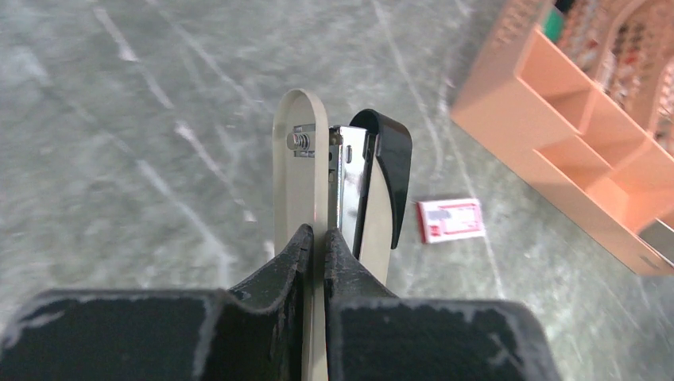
Operator: Of the spot at pixel (486,94) and the spot at pixel (183,84), which has the smaller depth?
Robot: the spot at pixel (183,84)
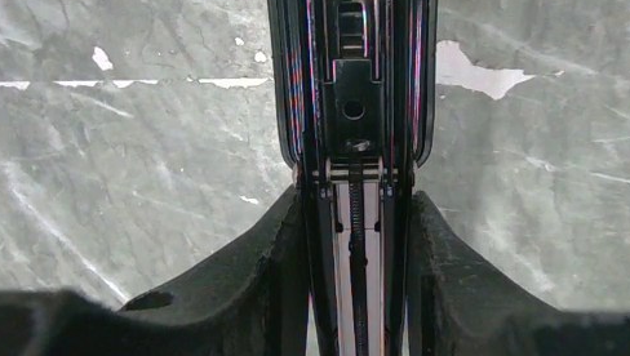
Operator: Of the spot at pixel (101,285) and the spot at pixel (78,351), which has the smaller depth?
Robot: the spot at pixel (78,351)
